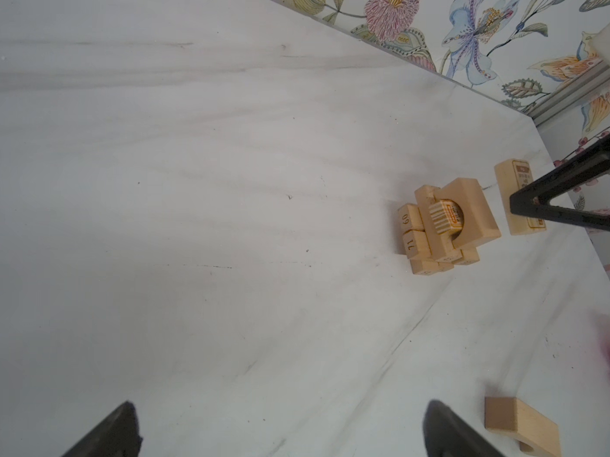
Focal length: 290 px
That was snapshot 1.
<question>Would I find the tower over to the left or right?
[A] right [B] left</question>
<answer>[A] right</answer>
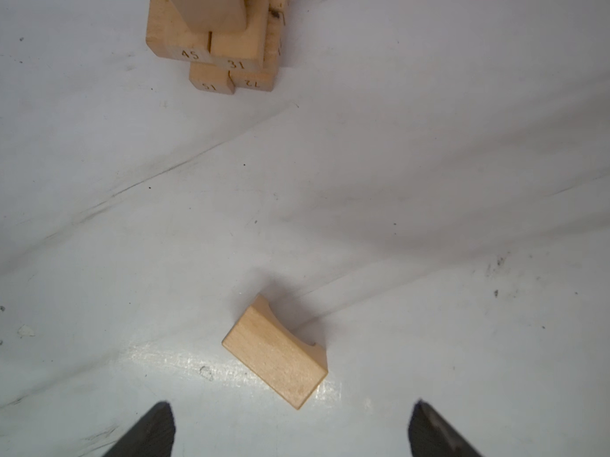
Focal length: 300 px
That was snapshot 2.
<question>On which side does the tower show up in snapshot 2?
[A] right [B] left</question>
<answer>[B] left</answer>
